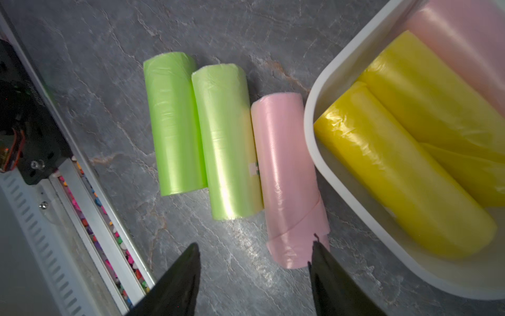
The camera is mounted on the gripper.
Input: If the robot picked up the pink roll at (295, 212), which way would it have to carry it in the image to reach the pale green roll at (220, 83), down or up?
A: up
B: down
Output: A: up
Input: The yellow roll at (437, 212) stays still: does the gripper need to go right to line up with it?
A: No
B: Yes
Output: B: Yes
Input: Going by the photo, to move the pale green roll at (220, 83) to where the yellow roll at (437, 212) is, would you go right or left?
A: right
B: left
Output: A: right
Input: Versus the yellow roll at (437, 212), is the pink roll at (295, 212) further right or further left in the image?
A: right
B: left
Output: B: left
